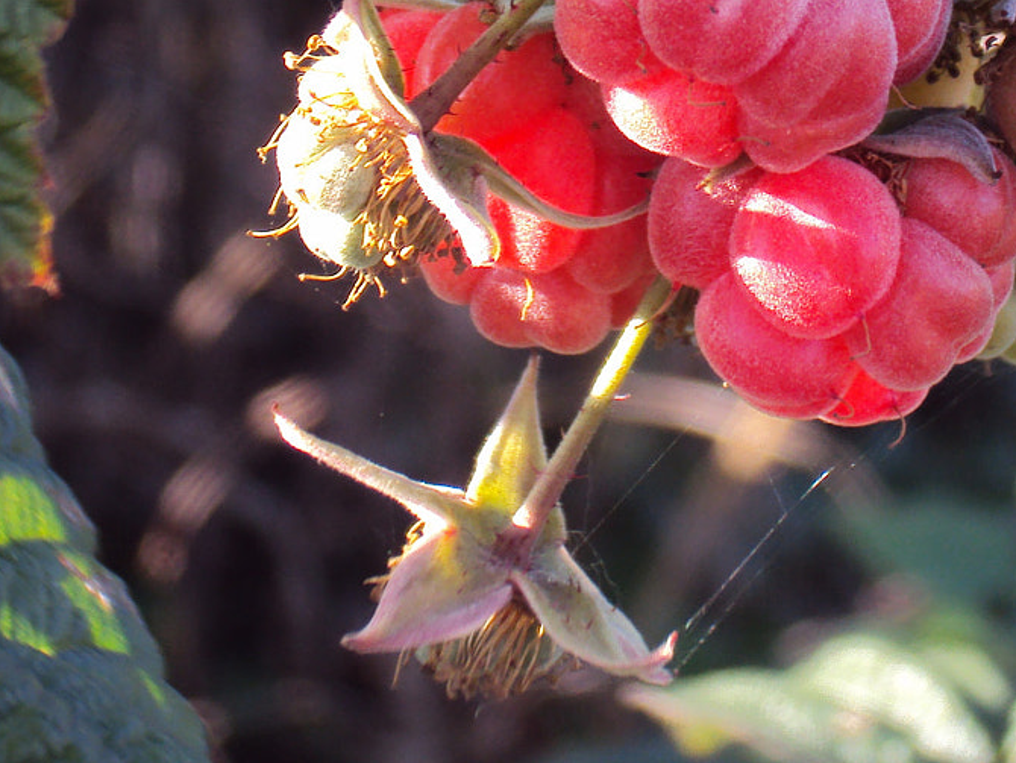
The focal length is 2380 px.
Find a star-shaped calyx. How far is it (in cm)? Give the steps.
Location: (490, 568)
Endpoints: (281, 417), (655, 684)
Size in the image = sqrt((655 - 281)^2 + (684 - 417)^2) = 460 px
Physical size: about 2.2 cm
Depth = focal length * physical size / size in the image = 2380 * 2.2 / 460 = 11.4 cm
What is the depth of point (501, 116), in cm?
11.3
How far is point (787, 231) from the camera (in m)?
0.104
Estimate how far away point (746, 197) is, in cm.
10.6
